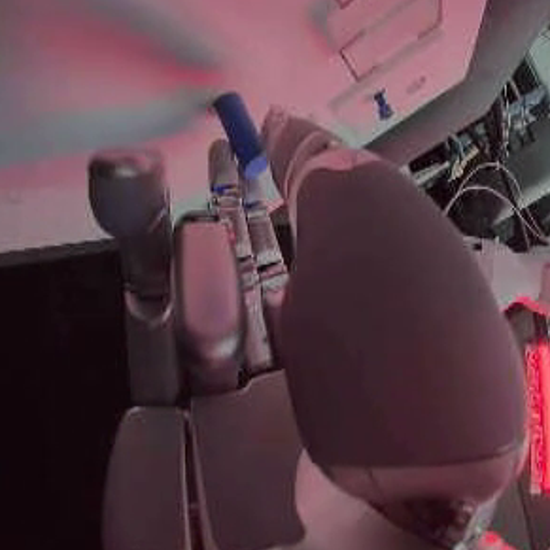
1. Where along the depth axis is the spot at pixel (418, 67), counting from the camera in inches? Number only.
6.9
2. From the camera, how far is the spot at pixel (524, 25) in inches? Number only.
5.5
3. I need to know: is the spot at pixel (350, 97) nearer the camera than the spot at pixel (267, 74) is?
No
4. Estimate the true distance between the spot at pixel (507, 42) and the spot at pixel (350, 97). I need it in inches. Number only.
10.0
